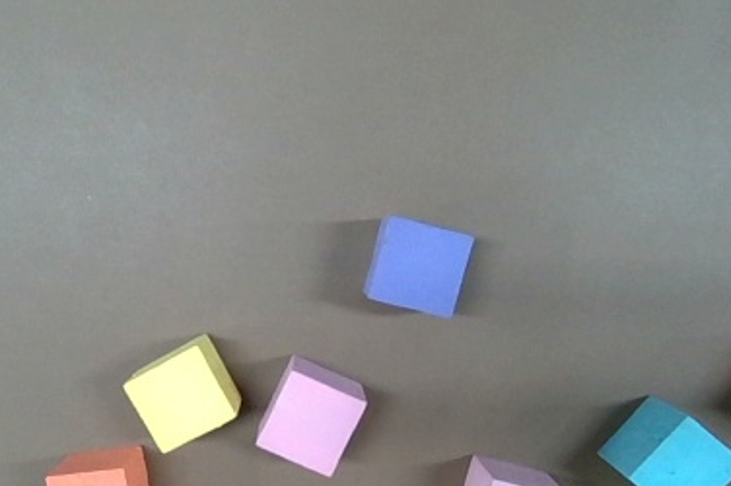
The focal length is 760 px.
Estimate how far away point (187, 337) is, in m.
0.592
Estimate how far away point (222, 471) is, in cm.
61.0
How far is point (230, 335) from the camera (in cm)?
59.1
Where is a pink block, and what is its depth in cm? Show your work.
Pixel: (317, 405)
Edge pixels: (273, 399), (351, 434)
Size in pixels = √((351 - 273)² + (434 - 399)²) = 85 px
Actual size ≈ 6.1 cm
Distance from the camera = focal length · actual size / size in pixels = 760 · 6.1 / 85 = 54.5 cm
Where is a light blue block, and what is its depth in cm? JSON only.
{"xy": [660, 450], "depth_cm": 53.5}
